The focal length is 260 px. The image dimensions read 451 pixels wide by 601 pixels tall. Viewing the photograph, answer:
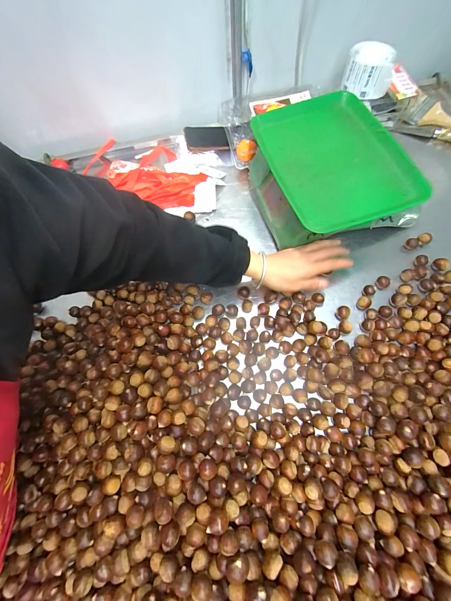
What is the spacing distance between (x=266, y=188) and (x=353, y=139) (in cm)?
17.0

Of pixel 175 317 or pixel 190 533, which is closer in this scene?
pixel 190 533

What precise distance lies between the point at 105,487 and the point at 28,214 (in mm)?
344

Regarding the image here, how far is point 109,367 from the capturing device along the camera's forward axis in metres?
0.406

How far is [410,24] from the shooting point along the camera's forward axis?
2.205 feet

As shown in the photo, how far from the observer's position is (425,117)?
1.937ft

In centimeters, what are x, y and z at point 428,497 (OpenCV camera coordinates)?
(25.2, 24.4, 32.2)

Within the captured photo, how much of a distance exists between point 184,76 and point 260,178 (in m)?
0.288

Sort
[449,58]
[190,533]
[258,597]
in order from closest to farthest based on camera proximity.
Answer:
[258,597] < [190,533] < [449,58]

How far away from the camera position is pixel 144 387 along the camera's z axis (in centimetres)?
39.0

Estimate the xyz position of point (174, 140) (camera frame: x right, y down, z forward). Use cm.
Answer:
(-12.1, -37.8, 61.4)

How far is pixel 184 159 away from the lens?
599 mm

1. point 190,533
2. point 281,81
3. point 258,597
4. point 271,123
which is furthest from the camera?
point 281,81

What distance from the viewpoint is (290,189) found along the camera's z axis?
1.474ft

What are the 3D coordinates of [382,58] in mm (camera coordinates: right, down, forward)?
(305, -470, 504)

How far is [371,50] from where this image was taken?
0.498m

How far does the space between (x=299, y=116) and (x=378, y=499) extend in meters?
0.632

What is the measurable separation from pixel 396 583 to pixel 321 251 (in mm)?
431

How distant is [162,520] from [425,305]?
0.504m

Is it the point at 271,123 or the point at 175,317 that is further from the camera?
the point at 271,123

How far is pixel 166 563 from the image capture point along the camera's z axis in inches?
12.06

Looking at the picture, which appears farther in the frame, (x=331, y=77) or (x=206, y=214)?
(x=331, y=77)

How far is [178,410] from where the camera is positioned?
37.0 cm
